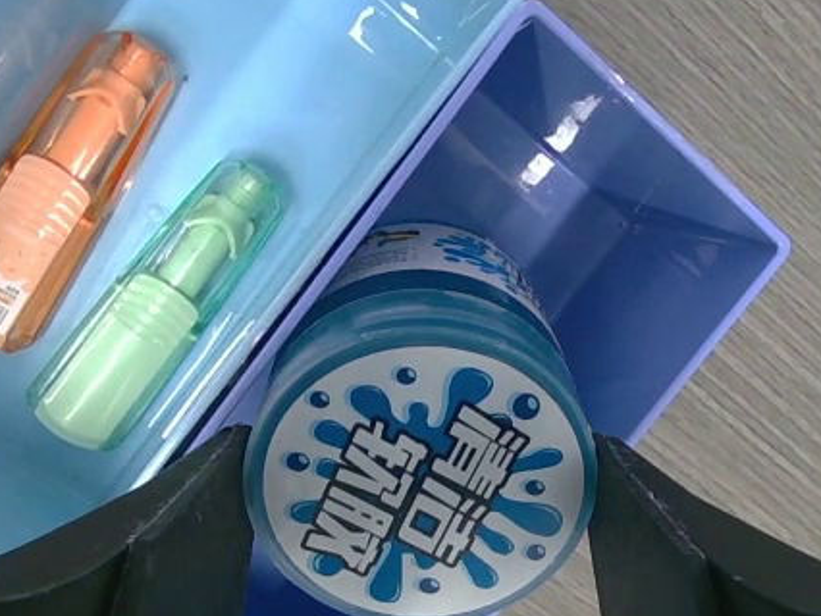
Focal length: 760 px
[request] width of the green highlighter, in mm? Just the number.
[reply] 24
